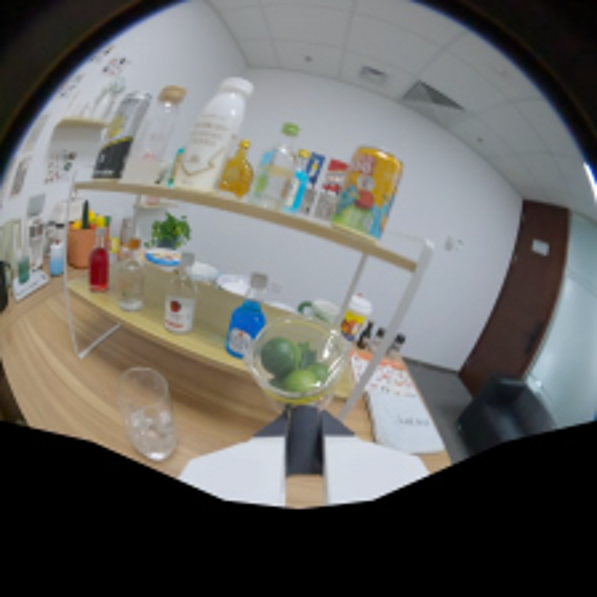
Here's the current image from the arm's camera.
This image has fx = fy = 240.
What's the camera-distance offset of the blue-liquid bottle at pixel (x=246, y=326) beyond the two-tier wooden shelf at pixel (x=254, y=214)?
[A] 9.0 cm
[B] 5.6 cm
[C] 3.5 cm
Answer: [B]
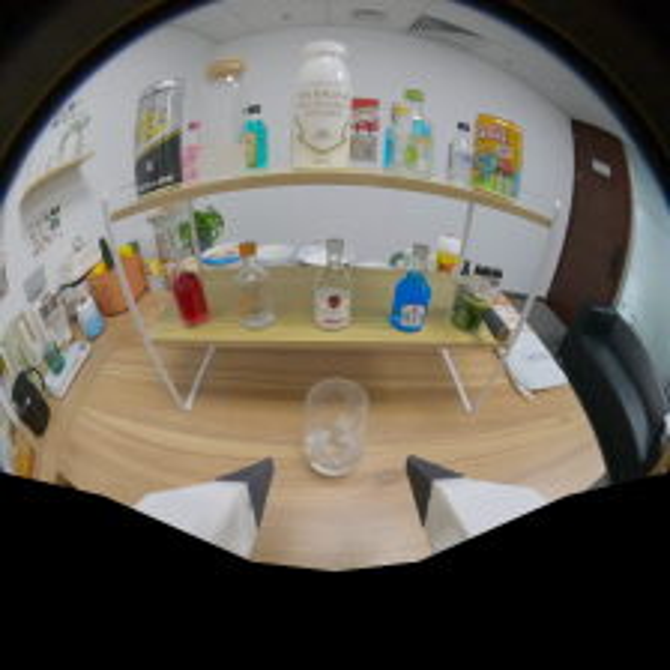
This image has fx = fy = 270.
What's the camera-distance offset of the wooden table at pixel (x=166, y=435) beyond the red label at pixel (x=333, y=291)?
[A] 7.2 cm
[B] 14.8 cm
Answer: [A]
